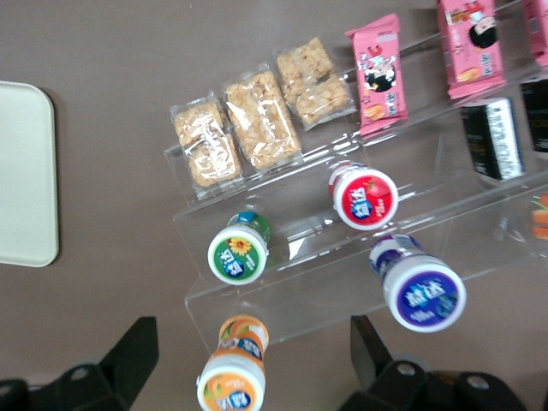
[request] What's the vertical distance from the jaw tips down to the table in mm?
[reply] 319
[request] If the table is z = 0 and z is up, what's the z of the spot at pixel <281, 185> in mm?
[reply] 16
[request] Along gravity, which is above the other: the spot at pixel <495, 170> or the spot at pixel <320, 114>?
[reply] spot at pixel <495, 170>
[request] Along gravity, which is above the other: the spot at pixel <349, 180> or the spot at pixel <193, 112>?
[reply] spot at pixel <349, 180>
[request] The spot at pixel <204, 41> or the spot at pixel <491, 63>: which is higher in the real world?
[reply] spot at pixel <491, 63>
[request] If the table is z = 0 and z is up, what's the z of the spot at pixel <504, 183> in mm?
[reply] 140
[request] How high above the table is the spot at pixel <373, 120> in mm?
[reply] 61
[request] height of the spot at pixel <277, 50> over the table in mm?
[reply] 0
